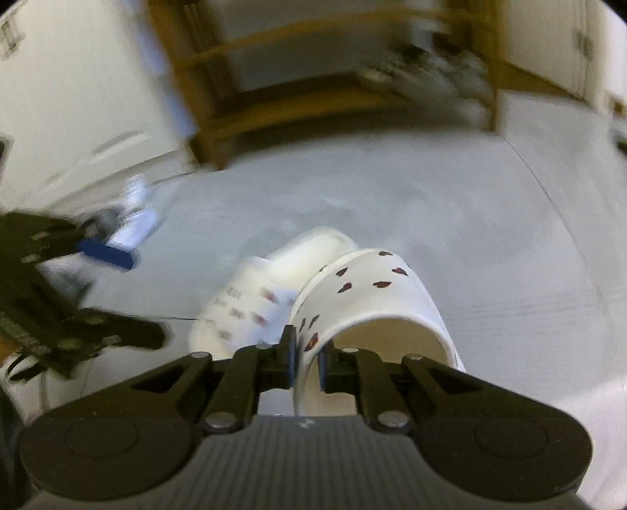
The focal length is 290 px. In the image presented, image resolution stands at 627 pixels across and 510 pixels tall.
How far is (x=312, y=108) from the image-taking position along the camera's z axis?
1.802 ft

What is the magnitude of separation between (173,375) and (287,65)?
0.95 meters

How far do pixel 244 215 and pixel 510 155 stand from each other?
1.841 ft

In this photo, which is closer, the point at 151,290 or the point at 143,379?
the point at 143,379

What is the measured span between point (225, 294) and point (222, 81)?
596 millimetres

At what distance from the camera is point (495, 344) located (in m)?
0.28

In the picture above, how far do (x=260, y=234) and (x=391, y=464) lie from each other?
1.475ft

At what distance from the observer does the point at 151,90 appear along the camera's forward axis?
0.51 meters

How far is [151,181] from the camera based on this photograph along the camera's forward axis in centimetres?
74.2

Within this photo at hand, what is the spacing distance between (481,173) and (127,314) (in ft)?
2.24

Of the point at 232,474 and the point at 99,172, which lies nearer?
the point at 232,474

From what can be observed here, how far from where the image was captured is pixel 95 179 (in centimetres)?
71.7

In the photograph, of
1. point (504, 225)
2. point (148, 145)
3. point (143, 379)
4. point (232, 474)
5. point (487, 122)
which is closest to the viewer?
point (232, 474)

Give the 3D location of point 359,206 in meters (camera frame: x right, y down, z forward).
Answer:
(0.074, -0.095, 0.467)

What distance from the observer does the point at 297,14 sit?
62.2cm

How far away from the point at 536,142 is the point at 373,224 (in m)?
0.51

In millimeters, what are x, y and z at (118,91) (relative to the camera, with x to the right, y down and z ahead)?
(-474, -421, 500)

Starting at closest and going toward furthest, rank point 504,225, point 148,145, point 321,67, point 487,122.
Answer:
point 504,225
point 487,122
point 148,145
point 321,67

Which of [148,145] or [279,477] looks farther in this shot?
[148,145]

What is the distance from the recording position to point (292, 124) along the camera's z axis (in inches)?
29.43

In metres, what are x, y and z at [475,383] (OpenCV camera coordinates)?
(0.044, 0.032, 0.066)

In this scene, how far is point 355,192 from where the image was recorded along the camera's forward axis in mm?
493

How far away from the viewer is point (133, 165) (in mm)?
695
